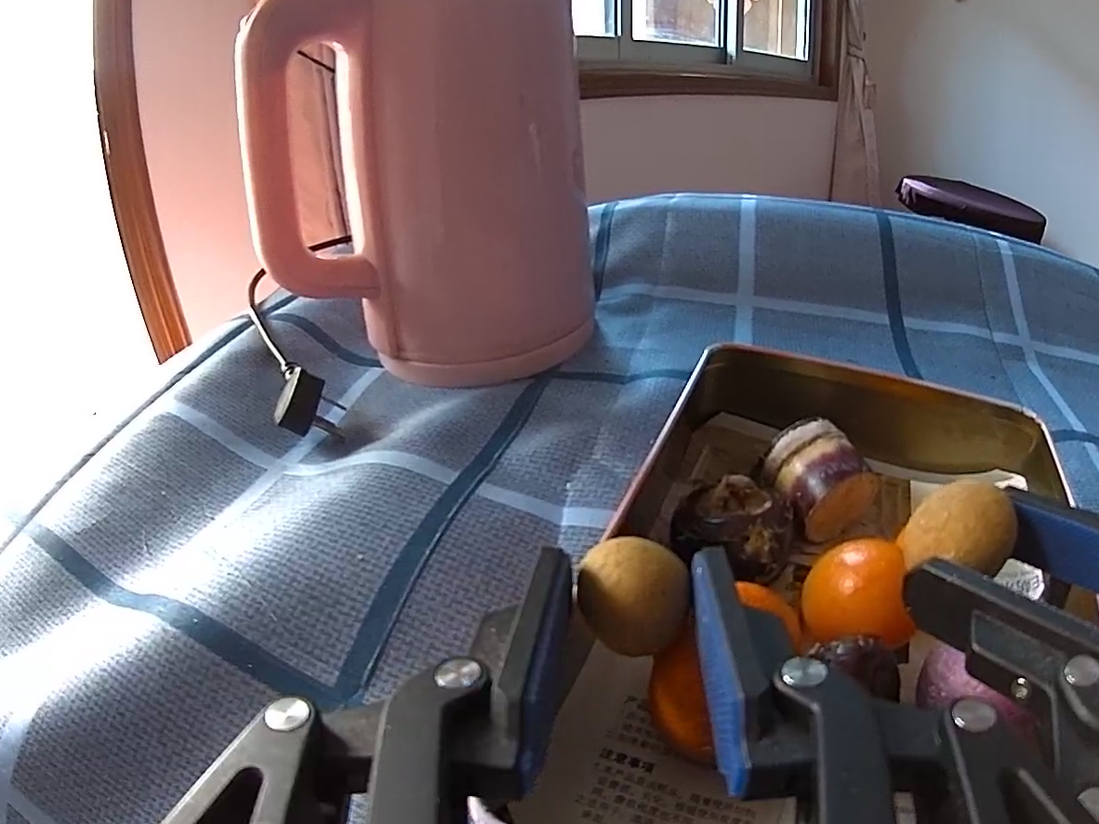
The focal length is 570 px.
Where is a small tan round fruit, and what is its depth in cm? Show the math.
Position in the image: (631, 581)
Opposite edges: (632, 537), (632, 656)
Size in the image = 656 − 537 = 119 px
Physical size ≈ 2.6 cm
Distance = focal length × physical size / size in the image = 570 × 2.6 / 119 = 12.5 cm
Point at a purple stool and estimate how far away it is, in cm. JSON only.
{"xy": [925, 195], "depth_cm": 171.4}
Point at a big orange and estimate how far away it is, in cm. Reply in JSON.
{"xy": [854, 585], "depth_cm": 14.8}
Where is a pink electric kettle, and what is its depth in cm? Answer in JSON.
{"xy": [456, 77], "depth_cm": 21.5}
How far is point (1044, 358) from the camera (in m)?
0.319
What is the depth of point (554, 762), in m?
0.133
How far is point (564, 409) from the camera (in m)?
0.275
